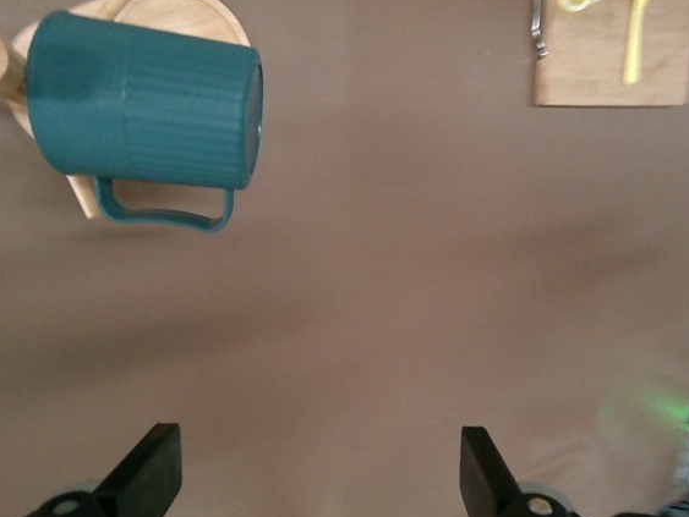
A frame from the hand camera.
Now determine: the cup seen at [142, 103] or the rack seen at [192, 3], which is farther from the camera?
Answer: rack
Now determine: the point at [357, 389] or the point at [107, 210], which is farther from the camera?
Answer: point at [357, 389]
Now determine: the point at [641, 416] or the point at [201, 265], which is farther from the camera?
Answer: point at [641, 416]
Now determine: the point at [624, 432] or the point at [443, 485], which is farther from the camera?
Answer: point at [624, 432]
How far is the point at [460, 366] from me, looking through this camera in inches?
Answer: 28.0
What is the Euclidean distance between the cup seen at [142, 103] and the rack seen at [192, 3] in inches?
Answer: 11.0
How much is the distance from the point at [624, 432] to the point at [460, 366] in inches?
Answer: 19.7
